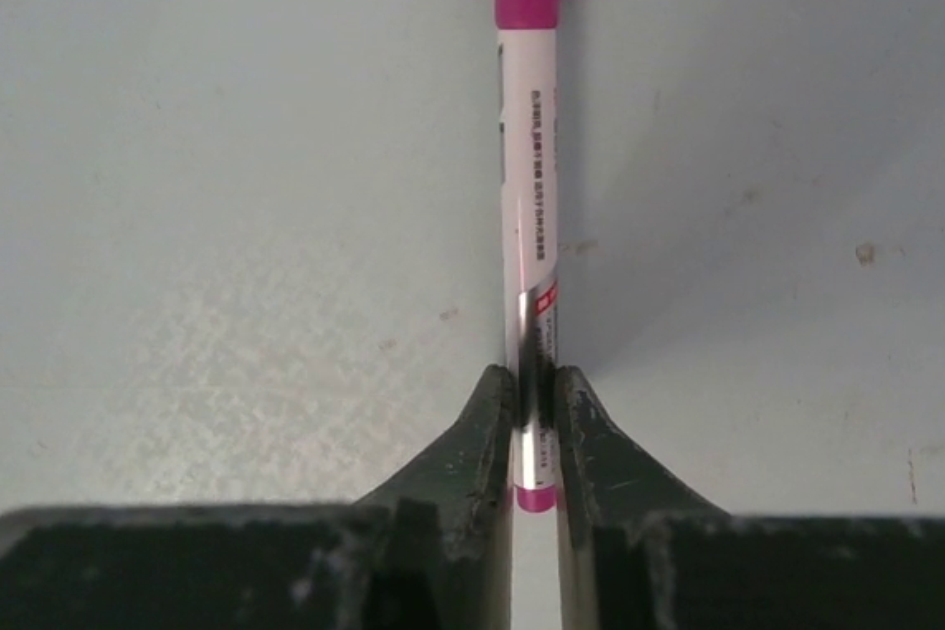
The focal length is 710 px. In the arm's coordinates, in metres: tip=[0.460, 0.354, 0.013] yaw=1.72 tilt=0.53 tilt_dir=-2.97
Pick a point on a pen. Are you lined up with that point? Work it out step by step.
Pen: at (534, 10)
Spot straight below the gripper: (534, 371)
Offset right in the image: about 0.001 m
Offset up in the image: about 0.072 m
Image right, in the arm's axes = (cos(yaw), sin(yaw)) = (cos(1.72), sin(1.72)) = (-0.149, 0.989)
Image up, in the arm's axes = (-sin(yaw), cos(yaw)) = (-0.989, -0.149)
Move = offset right * image right + offset up * image up = 0.001 * (-0.149, 0.989) + 0.072 * (-0.989, -0.149) = (-0.071, -0.010) m
Goal = tip + move = (0.460, 0.354) + (-0.071, -0.010) = (0.389, 0.344) m
Length of the move = sqrt((-0.071)^2 + (-0.010)^2) = 0.072 m
Lined up (within 0.02 m)? 0.072 >= 0.02, so no
